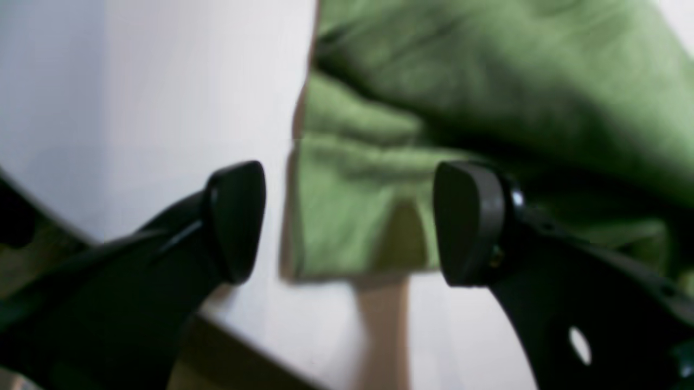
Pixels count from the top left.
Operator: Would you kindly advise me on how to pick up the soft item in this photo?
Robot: Please pinch a raised fold or a loose edge gently, then lift it slowly so that it doesn't slip.
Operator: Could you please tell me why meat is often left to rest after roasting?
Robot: Resting helps the meat keep more of its juices when it is carved.
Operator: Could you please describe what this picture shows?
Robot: A close-up view shows a piece of green fabric with folds lying on a white surface, with two dark gripper fingers in the foreground.
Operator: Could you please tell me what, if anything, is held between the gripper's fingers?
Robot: The fingers look open, with the green fabric between or just beyond them, but I can't tell for certain whether they're touching it.
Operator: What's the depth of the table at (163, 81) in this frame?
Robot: About 136 mm
